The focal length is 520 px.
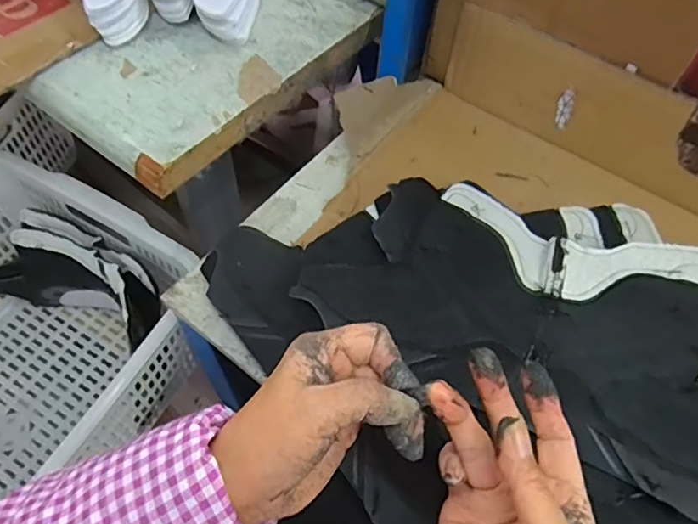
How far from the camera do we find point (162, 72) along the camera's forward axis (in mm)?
638

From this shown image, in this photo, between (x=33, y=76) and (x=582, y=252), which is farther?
(x=33, y=76)

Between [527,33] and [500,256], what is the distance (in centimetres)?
27.9

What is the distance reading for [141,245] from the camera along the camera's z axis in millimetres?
699

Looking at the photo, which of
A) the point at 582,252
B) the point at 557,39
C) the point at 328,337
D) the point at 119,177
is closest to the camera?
the point at 328,337

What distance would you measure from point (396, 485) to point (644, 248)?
291 mm

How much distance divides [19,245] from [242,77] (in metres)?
0.39

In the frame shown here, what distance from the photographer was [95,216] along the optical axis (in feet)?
2.32

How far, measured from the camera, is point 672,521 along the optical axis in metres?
0.39

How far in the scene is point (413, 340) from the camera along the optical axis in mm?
432

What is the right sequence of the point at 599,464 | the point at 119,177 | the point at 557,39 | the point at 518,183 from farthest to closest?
the point at 119,177, the point at 518,183, the point at 557,39, the point at 599,464

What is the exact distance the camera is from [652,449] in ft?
1.30

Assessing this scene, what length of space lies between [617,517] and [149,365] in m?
0.53

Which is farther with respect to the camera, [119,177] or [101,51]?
[119,177]

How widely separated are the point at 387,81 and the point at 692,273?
0.39 m

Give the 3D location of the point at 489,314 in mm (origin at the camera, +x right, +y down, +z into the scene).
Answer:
(118, 44, 444)

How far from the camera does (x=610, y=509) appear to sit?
0.39m

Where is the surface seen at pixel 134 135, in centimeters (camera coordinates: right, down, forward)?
(-24.0, -14.2, 57.9)

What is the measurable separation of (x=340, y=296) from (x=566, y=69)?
371 millimetres

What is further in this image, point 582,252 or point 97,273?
point 97,273

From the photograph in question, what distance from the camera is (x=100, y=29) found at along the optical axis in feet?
2.10

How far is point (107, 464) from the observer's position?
27.6 cm

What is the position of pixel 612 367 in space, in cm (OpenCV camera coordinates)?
(21.1, 8.4, 42.5)
